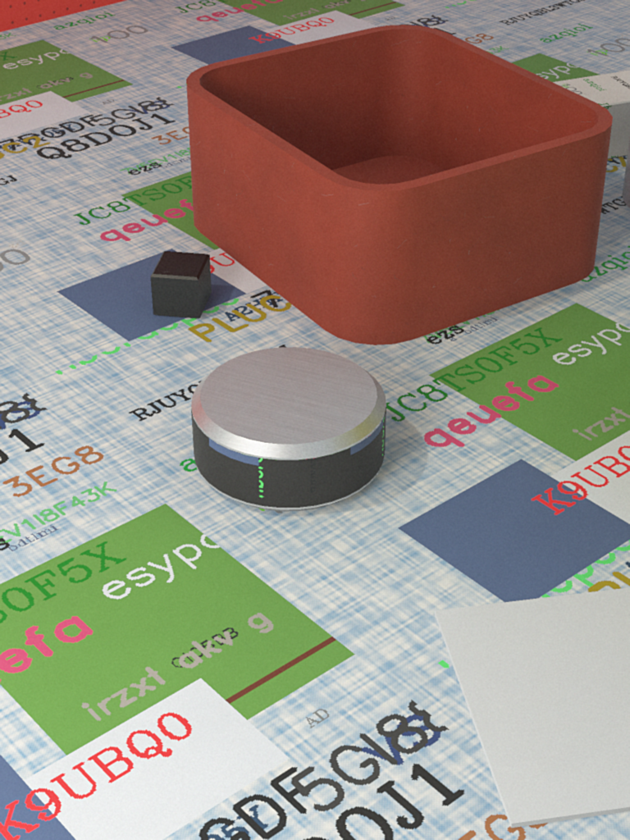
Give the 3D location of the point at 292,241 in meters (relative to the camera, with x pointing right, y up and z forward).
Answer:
(-0.012, 0.092, 0.732)

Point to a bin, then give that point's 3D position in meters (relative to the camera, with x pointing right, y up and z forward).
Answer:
[394,134], at (0.050, 0.179, 0.897)

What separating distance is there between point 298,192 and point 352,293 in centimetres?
5.8

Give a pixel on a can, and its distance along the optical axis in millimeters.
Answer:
[289,428], 597 millimeters

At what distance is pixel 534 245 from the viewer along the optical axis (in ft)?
2.430

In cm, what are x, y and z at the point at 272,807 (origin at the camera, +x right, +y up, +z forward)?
(-1.4, -12.9, 47.6)

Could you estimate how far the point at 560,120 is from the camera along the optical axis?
780 millimetres

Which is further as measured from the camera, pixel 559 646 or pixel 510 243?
pixel 510 243

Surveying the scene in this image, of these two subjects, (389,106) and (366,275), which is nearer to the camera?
(366,275)

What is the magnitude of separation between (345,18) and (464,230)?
1.581 ft

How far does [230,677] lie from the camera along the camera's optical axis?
1.726 ft

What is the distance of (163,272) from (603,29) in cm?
53.4

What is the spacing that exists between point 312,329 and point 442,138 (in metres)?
0.208

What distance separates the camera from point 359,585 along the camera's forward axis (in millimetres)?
568

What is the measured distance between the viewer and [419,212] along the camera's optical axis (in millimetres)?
685

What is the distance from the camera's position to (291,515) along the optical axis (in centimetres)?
60.5

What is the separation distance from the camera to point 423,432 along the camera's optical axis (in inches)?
25.84

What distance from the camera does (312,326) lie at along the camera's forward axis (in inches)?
28.94

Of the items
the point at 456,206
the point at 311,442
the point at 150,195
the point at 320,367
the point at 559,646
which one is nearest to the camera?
the point at 559,646
